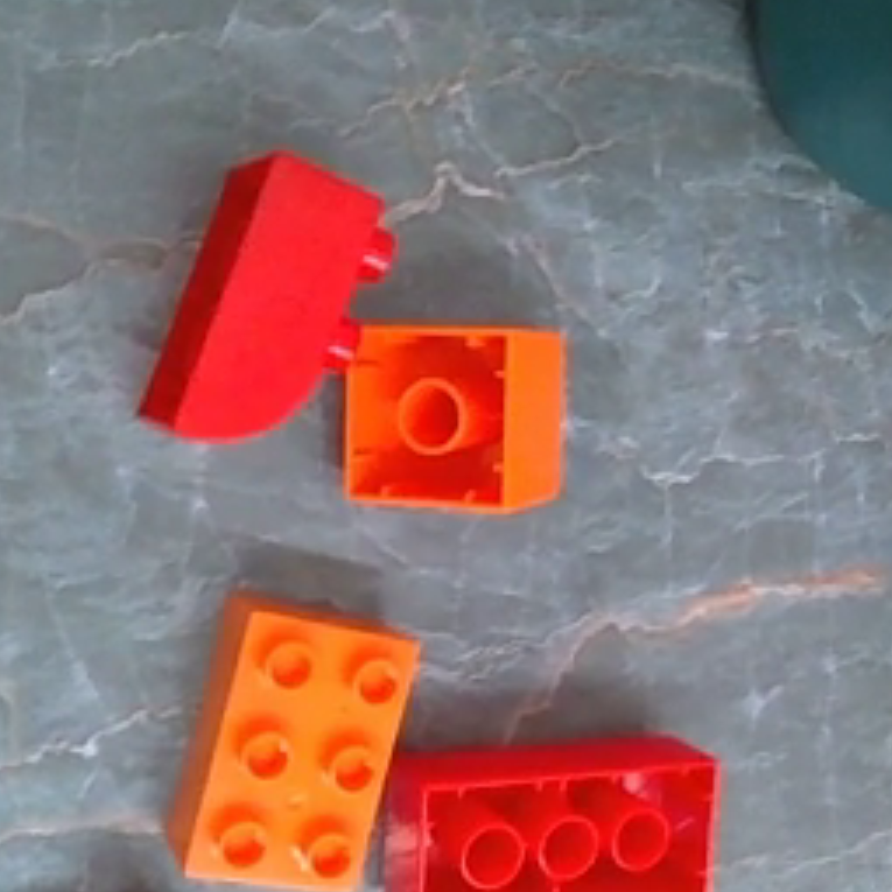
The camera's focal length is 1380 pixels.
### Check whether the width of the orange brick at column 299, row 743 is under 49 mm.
Yep.

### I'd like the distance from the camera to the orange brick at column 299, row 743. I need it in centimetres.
The depth is 24.0 cm.

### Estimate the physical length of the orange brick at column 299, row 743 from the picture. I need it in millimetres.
Around 48 mm long.

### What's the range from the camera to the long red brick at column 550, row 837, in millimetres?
I'd say 270 mm.

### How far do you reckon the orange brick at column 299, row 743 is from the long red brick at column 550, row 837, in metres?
~0.058 m

